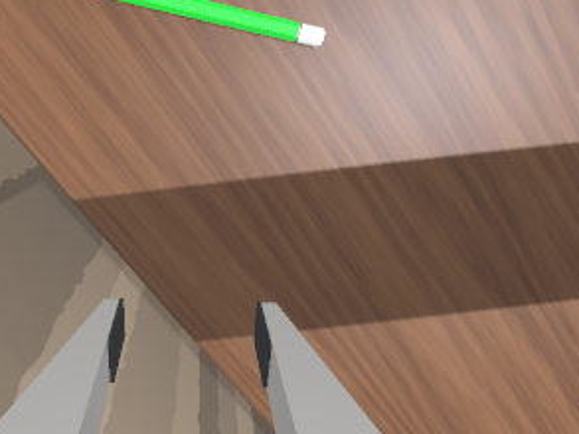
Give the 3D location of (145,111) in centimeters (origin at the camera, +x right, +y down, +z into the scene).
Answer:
(-6.9, -4.9, 21.0)

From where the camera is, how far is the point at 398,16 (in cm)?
21.9

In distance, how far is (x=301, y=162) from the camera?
9.12 inches

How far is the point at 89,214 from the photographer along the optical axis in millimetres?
220

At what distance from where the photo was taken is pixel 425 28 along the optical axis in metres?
0.22

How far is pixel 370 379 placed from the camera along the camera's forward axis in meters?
0.28

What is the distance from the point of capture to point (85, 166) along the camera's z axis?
21.2 cm

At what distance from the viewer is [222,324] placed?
253mm

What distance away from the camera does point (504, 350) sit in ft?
0.94

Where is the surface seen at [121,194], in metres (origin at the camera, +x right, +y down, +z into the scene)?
(-0.085, -0.011, 0.220)

